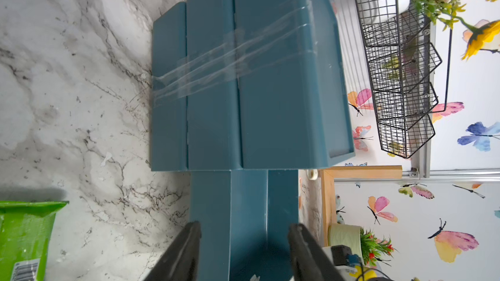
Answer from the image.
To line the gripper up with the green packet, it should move 18 cm left and 6 cm down.
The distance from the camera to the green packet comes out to 15 cm.
